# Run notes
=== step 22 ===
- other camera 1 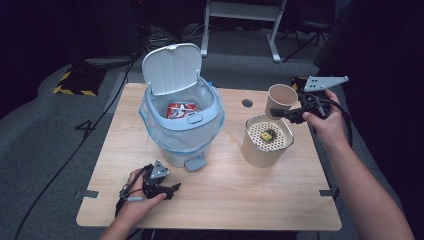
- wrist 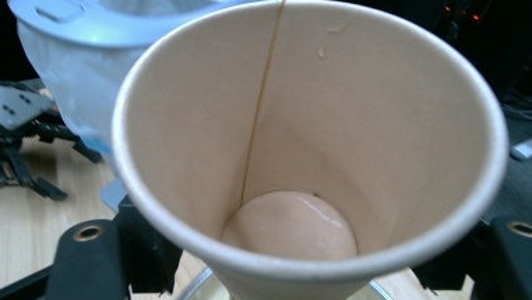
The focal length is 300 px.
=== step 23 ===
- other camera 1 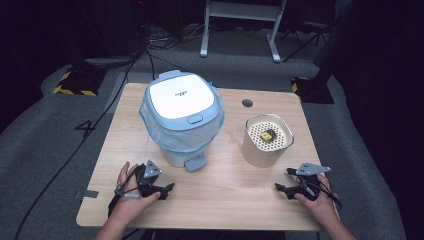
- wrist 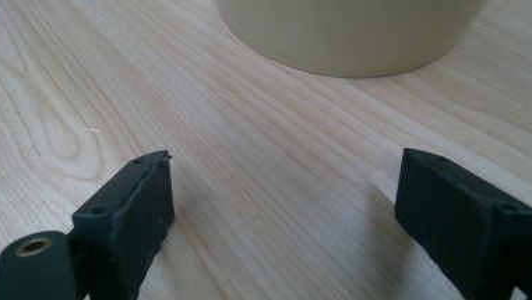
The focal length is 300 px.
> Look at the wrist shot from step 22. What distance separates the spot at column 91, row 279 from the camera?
~2.1 inches.
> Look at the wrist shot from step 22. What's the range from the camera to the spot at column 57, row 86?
~9.4 inches.
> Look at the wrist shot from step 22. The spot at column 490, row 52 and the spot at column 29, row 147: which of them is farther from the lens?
The spot at column 490, row 52.
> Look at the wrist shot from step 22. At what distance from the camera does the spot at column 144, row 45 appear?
~7.8 inches.
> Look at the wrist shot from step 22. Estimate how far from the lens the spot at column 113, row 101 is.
~8.9 inches.
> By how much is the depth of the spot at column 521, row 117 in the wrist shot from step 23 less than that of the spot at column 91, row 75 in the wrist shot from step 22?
3.6 inches.
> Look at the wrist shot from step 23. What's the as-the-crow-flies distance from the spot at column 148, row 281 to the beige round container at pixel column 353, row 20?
~4.4 inches.
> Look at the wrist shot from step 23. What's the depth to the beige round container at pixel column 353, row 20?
~4.3 inches.
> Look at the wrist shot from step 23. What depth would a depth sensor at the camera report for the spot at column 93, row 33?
~5.7 inches.
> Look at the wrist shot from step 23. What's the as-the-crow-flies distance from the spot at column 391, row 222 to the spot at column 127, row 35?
~5.5 inches.
